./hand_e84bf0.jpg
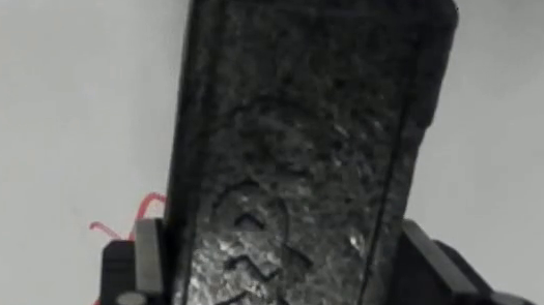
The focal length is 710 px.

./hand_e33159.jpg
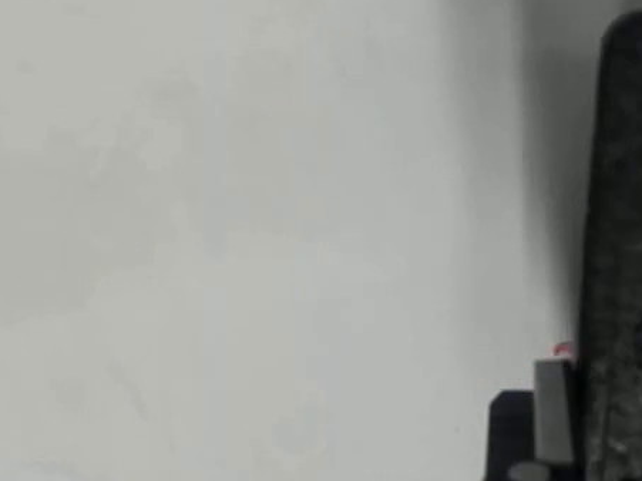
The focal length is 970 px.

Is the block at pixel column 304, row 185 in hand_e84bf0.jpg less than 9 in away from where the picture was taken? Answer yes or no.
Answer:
Yes.
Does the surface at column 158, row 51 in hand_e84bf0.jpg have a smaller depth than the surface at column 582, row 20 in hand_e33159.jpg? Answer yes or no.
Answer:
No.
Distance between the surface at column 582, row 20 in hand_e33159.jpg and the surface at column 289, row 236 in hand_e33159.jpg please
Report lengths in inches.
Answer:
3.0 in.
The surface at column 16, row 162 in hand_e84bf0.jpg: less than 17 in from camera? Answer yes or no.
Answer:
Yes.
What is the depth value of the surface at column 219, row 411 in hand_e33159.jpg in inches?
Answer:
8.7 in.
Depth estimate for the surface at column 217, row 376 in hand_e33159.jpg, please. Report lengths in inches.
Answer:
8.7 in.
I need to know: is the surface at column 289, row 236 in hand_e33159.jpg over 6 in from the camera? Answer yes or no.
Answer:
Yes.
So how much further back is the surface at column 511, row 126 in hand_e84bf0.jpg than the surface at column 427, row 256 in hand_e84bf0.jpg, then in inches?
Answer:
3.1 in.
